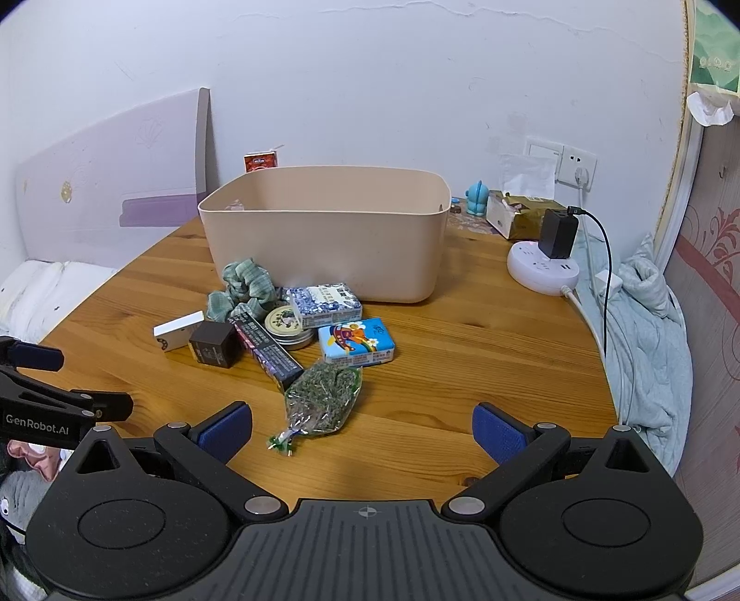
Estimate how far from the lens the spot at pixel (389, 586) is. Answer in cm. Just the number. 3.9
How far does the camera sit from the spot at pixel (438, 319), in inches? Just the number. 15.3
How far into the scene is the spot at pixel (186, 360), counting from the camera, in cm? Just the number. 33.2
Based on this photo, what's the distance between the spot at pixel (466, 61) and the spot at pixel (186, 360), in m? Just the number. 0.743
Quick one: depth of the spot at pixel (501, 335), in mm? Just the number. 368
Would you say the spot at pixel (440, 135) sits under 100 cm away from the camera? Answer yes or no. Yes.
